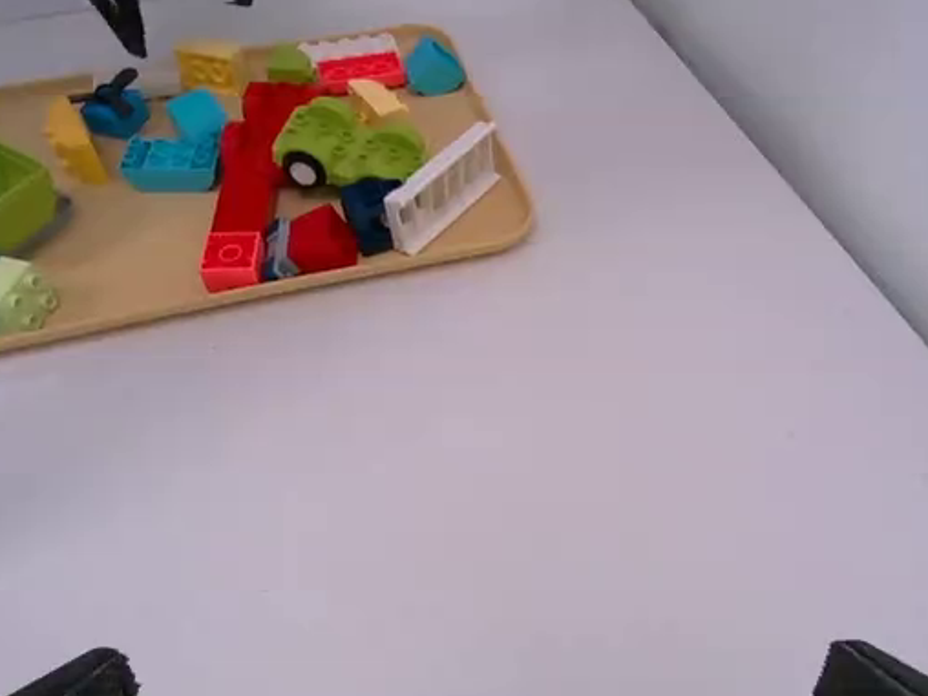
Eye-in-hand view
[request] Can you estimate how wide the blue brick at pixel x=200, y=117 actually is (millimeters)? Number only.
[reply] 34
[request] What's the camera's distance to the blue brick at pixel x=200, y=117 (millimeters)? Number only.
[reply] 489
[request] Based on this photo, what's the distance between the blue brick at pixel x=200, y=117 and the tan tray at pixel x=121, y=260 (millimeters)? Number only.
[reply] 119
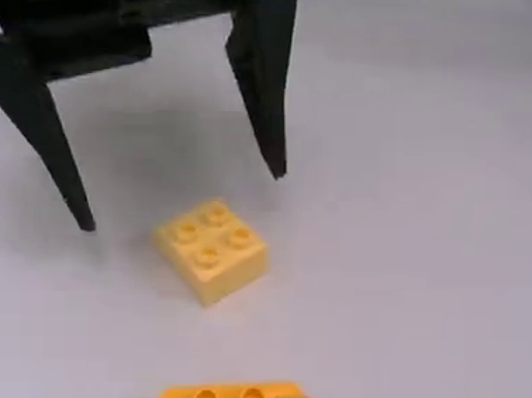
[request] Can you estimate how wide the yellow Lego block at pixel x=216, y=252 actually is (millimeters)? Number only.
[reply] 35
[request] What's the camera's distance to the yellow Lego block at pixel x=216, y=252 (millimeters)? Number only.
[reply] 232
